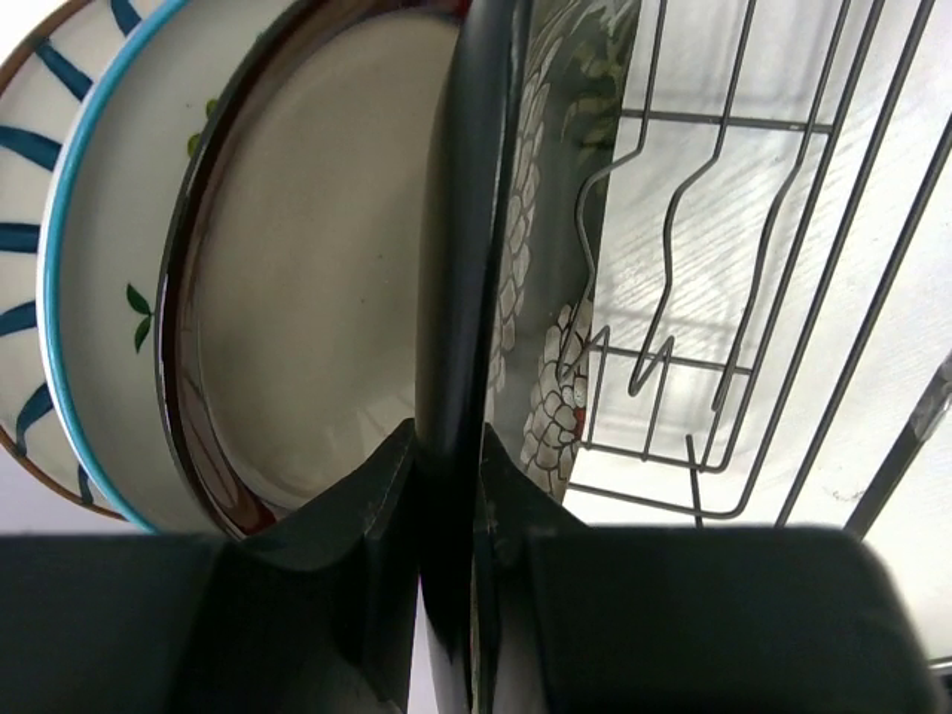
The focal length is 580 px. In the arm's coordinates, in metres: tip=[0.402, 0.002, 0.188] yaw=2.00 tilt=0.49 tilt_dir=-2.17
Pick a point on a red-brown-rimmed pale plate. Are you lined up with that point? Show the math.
Red-brown-rimmed pale plate: at (298, 298)
Spot straight below the gripper: (546, 256)
Error right in the image ≈ -0.051 m
Error up in the image ≈ 0.024 m (as if seen from straight overhead; perspective puts the point's pixel below the landing spot)
Image right, in the arm's axes = (cos(yaw), sin(yaw)) = (cos(2.00), sin(2.00)) = (-0.416, 0.909)
Image up, in the arm's axes = (-sin(yaw), cos(yaw)) = (-0.909, -0.416)
Move = error right × image right + error up × image up = -0.051 × (-0.416, 0.909) + 0.024 × (-0.909, -0.416) = (-0.001, -0.056) m
Goal = tip + move = (0.402, 0.002) + (-0.001, -0.056) = (0.401, -0.054) m
Distance to move = √((-0.001)² + (-0.056)²) = 0.056 m
Lined up (within 0.02 m)? 0.056 ≥ 0.02, so no
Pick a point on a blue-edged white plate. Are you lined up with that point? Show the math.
Blue-edged white plate: at (97, 298)
Spot straight below the gripper: (546, 256)
Error right in the image ≈ -0.080 m
Error up in the image ≈ 0.034 m (as if seen from straight overhead; perspective puts the point's pixel below the landing spot)
Image right, in the arm's axes = (cos(yaw), sin(yaw)) = (cos(2.00), sin(2.00)) = (-0.416, 0.909)
Image up, in the arm's axes = (-sin(yaw), cos(yaw)) = (-0.909, -0.416)
Move = error right × image right + error up × image up = -0.080 × (-0.416, 0.909) + 0.034 × (-0.909, -0.416) = (0.002, -0.087) m
Goal = tip + move = (0.402, 0.002) + (0.002, -0.087) = (0.404, -0.085) m
Distance to move = √(0.002² + (-0.087)²) = 0.087 m
Lined up (within 0.02 m)? 0.087 ≥ 0.02, so no
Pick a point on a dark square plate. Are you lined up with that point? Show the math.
Dark square plate: at (464, 223)
Spot straight below the gripper: (546, 256)
Error right in the image ≈ 0.012 m (as if seen from straight overhead; perspective puts the point's pixel left of the landing spot)
Error up in the image ≈ 0.060 m
Image right, in the arm's axes = (cos(yaw), sin(yaw)) = (cos(2.00), sin(2.00)) = (-0.416, 0.909)
Image up, in the arm's axes = (-sin(yaw), cos(yaw)) = (-0.909, -0.416)
Move = error right × image right + error up × image up = 0.012 × (-0.416, 0.909) + 0.060 × (-0.909, -0.416) = (-0.060, -0.014) m
Goal = tip + move = (0.402, 0.002) + (-0.060, -0.014) = (0.342, -0.012) m
Distance to move = √((-0.060)² + (-0.014)²) = 0.062 m
Lined up (within 0.02 m)? 0.062 ≥ 0.02, so no
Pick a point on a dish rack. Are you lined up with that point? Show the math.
Dish rack: at (699, 362)
Spot straight below the gripper: (546, 256)
Error right in the image ≈ 0.081 m
Error up in the image ≈ -0.049 m
Image right, in the arm's axes = (cos(yaw), sin(yaw)) = (cos(2.00), sin(2.00)) = (-0.416, 0.909)
Image up, in the arm's axes = (-sin(yaw), cos(yaw)) = (-0.909, -0.416)
Move = error right × image right + error up × image up = 0.081 × (-0.416, 0.909) + (-0.049) × (-0.909, -0.416) = (0.011, 0.094) m
Goal = tip + move = (0.402, 0.002) + (0.011, 0.094) = (0.413, 0.096) m
Distance to move = √(0.011² + 0.094²) = 0.095 m
Lined up (within 0.02 m)? 0.095 ≥ 0.02, so no
